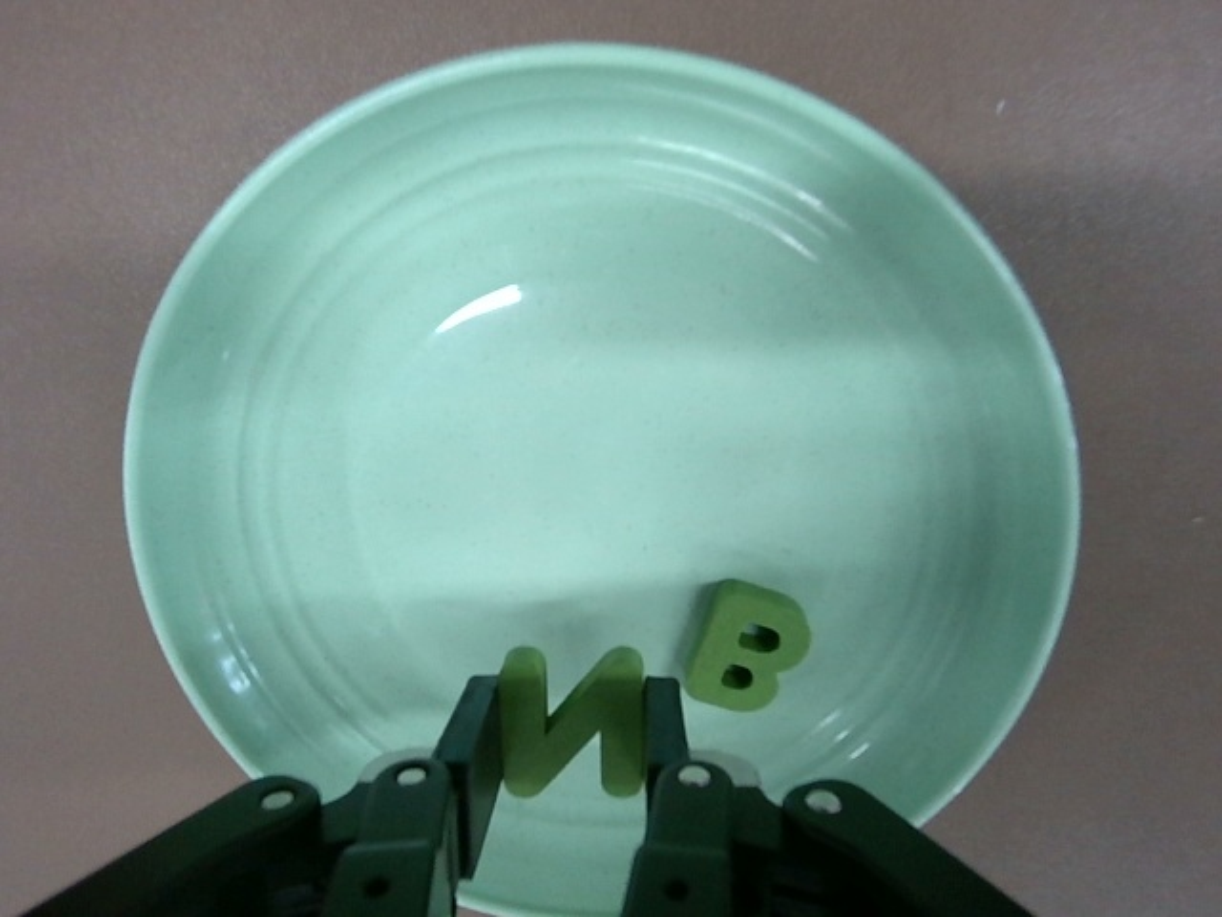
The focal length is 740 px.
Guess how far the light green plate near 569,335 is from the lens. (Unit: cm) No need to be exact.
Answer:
~16 centimetres
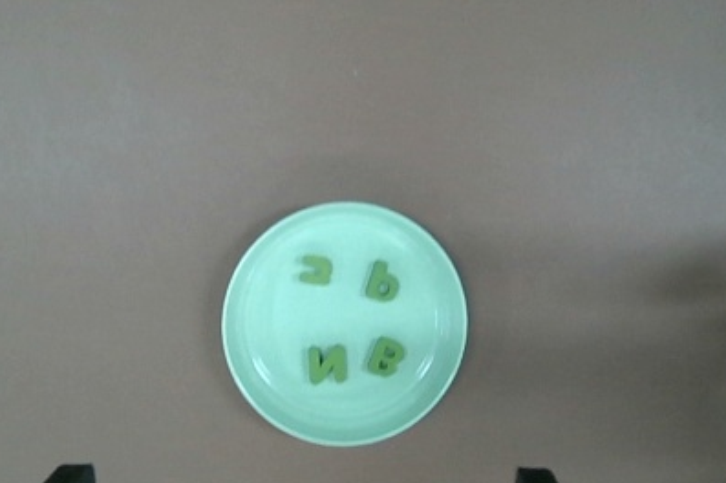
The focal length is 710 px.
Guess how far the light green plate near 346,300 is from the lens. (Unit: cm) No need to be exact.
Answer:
~60 centimetres
